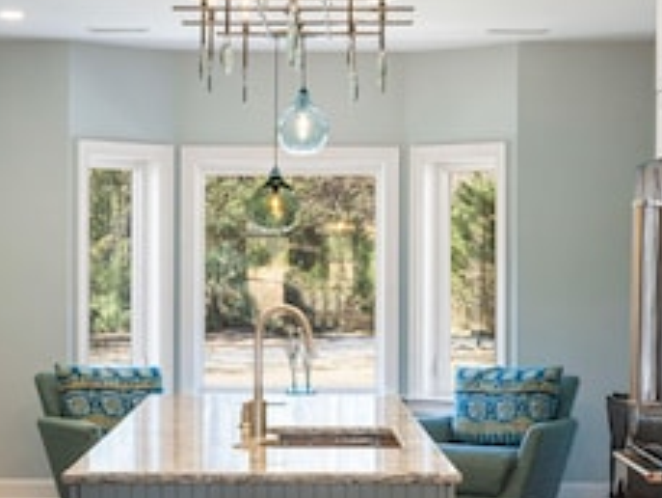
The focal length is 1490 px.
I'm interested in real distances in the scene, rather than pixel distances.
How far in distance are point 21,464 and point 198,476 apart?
5516 millimetres

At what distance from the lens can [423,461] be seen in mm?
3775

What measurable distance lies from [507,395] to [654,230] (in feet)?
8.65

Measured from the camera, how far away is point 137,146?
9216mm

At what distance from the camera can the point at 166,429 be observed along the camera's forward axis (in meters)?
4.45

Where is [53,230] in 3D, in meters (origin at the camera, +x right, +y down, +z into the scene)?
(-1.63, -0.11, 8.85)

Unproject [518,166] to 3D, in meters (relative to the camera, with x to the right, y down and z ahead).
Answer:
(1.11, -0.48, 8.71)

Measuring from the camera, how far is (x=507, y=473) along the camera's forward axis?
7.43m

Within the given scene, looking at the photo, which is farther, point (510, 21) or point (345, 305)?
point (345, 305)

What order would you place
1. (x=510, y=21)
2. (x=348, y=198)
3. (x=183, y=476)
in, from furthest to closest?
(x=348, y=198), (x=510, y=21), (x=183, y=476)

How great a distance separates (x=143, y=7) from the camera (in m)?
7.75

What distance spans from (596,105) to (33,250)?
342cm

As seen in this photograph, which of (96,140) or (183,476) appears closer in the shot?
(183,476)

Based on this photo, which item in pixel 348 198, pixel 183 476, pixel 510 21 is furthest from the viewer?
pixel 348 198

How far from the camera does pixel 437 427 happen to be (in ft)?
26.0

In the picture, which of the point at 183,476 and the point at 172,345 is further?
the point at 172,345

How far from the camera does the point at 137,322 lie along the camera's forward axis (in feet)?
30.6

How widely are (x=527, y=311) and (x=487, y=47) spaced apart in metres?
1.60

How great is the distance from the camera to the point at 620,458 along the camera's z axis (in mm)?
5425

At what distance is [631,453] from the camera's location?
5.35 metres

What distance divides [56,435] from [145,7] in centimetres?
223

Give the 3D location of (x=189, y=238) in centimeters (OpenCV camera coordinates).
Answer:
(-89, -6, 942)

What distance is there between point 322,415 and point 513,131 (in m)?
4.16
